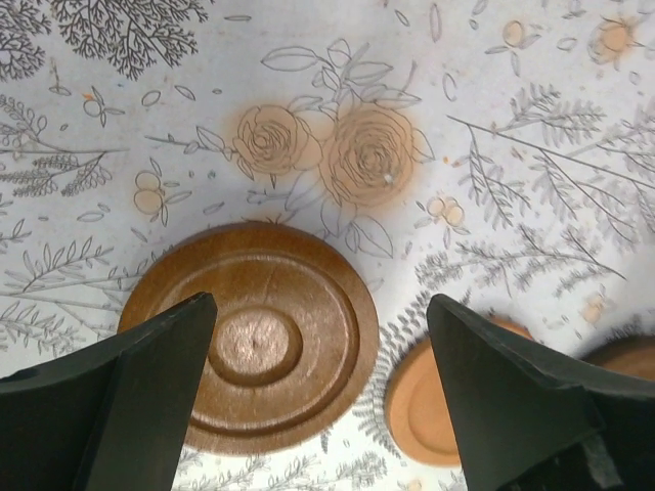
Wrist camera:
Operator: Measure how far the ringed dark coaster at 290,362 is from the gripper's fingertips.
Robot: 45 mm
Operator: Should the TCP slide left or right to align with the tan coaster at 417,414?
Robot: right
